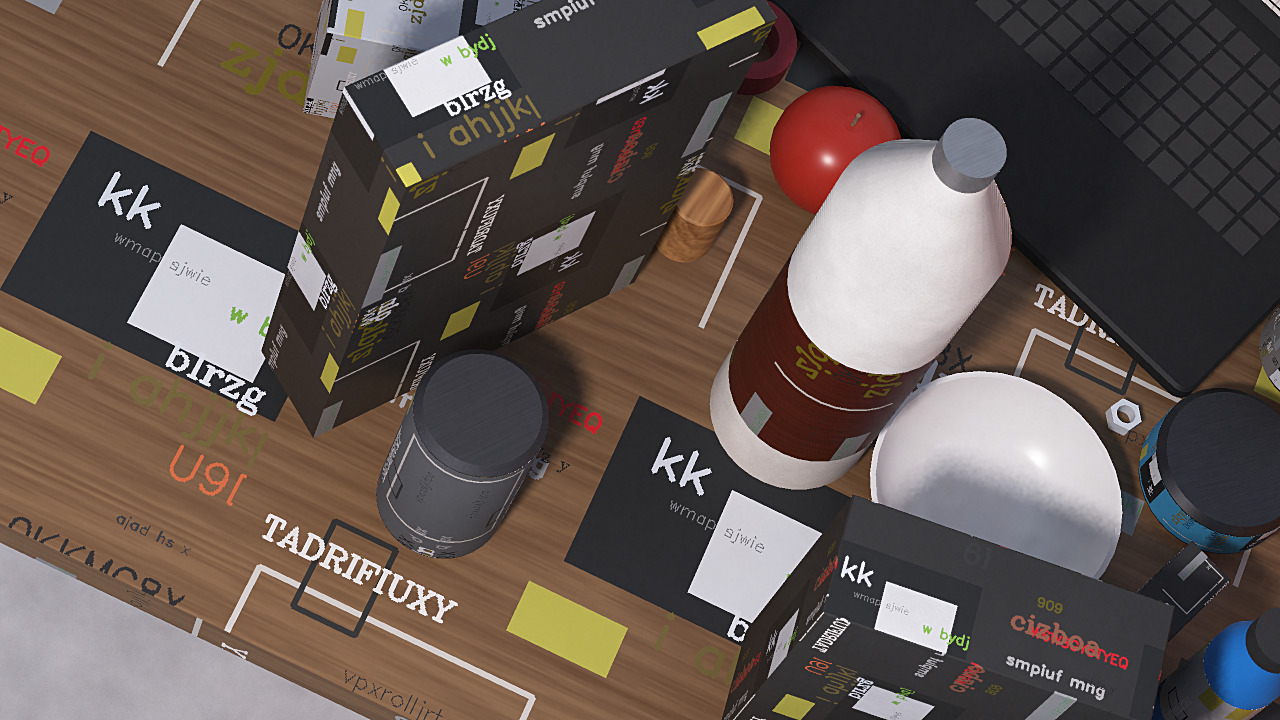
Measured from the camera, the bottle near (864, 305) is 1.57 m away.
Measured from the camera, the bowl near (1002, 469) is 1.79 m away.
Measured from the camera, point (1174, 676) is 1.74 m away.
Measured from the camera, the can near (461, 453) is 1.60 m away.
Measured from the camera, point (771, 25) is 1.54 m away.
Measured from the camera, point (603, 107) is 1.51 m away.
